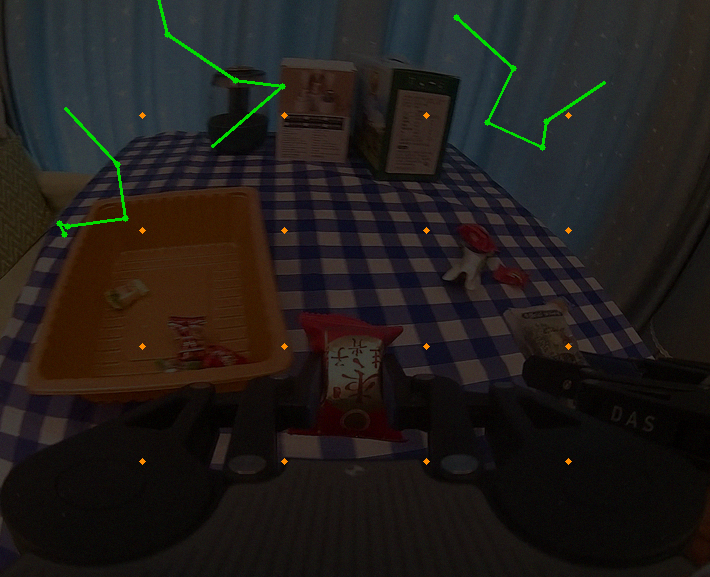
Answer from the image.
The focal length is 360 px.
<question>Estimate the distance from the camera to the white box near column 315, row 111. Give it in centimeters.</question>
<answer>Somewhere near 59.3 cm.</answer>
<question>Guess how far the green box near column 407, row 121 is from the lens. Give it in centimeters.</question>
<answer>It's 55.5 cm away.</answer>
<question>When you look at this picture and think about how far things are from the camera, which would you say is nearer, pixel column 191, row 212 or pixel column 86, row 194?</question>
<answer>Pixel column 191, row 212 is nearer the lens.</answer>
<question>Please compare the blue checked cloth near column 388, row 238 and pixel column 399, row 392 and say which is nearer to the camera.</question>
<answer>Closer: pixel column 399, row 392</answer>
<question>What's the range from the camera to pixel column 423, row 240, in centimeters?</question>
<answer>Somewhere near 50.0 cm.</answer>
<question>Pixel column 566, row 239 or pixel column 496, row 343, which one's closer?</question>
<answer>It looks like pixel column 496, row 343 is nearer.</answer>
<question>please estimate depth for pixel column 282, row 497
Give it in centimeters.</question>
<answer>5.3 cm.</answer>
